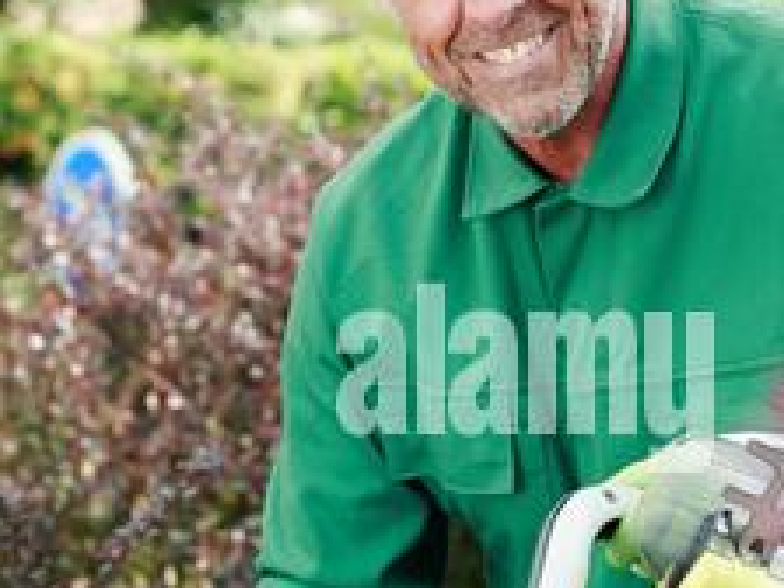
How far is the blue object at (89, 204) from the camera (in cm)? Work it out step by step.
Edges: (96, 127), (96, 261)
Real size: about 20.6 cm
Apparent size = 261 - 127 = 134 px
Focal length: about 2990 px
Distance = focal length * real size / apparent size = 2990 * 20.6 / 134 = 459.7 cm
